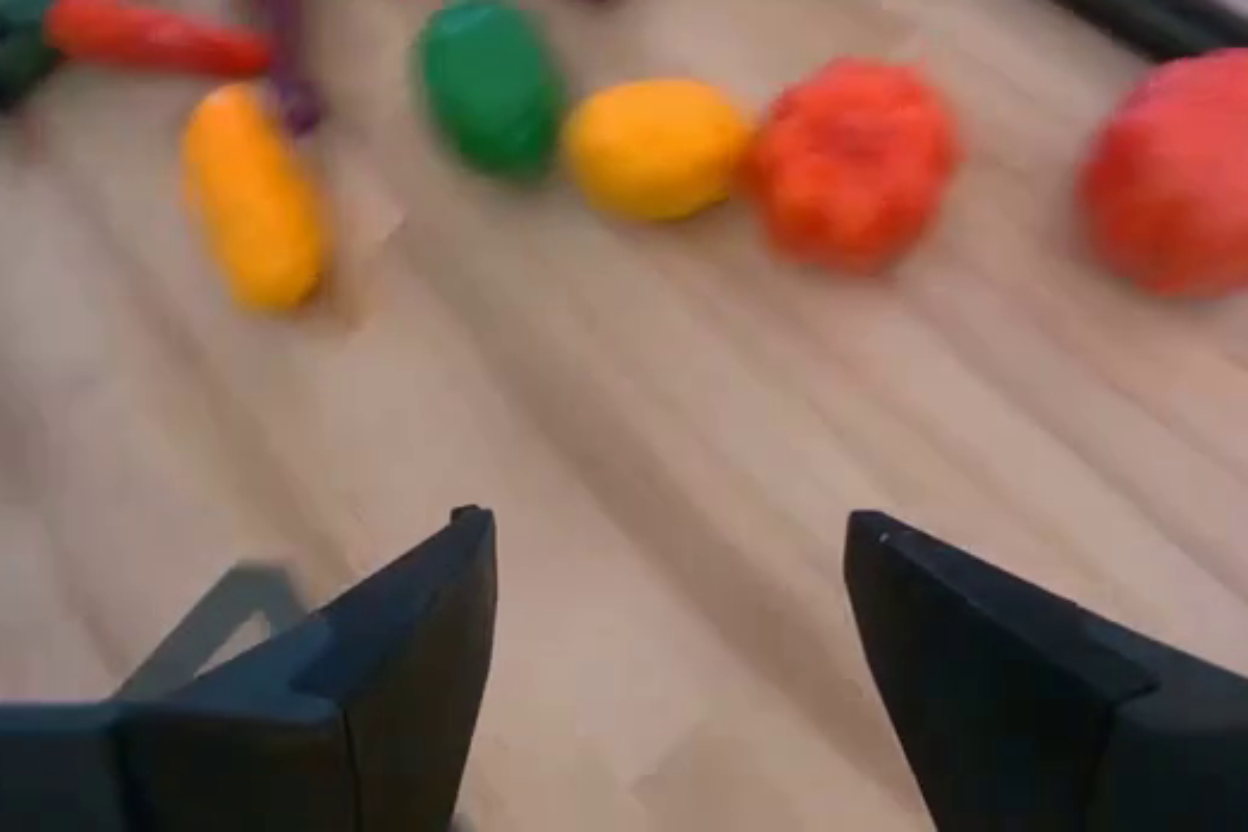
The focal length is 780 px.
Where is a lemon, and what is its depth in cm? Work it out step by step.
Pixel: (658, 147)
Endpoints: (657, 80), (657, 221)
Span in the image = 221 − 80 = 141 px
True span ≈ 5.5 cm
Distance = focal length × true span ÷ span in the image = 780 × 5.5 ÷ 141 = 30.4 cm
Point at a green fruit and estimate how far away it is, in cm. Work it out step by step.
Pixel: (486, 80)
Endpoints: (435, 123), (552, 58)
Span in the image = √((552 − 435)² + (123 − 58)²) = 134 px
True span ≈ 5.7 cm
Distance = focal length × true span ÷ span in the image = 780 × 5.7 ÷ 134 = 33.2 cm
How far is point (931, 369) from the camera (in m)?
0.301
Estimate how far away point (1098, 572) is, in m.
0.271
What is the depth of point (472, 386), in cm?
35.9
